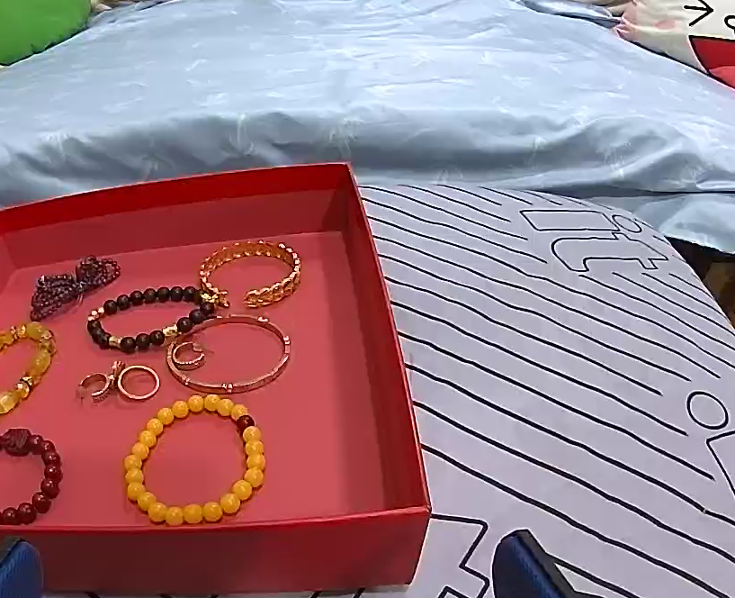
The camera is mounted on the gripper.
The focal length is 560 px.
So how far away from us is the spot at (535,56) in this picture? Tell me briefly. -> Somewhere near 27.0 inches.
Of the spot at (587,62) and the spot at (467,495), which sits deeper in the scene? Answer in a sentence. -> That's the spot at (587,62).
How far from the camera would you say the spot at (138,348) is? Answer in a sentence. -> That's 10.3 inches.
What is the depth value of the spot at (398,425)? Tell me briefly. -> About 7.5 inches.
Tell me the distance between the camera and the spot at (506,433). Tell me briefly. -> About 8.9 inches.
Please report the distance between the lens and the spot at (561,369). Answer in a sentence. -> I'd estimate 10.2 inches.
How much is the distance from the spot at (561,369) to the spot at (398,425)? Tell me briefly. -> About 4.3 inches, straight-line.
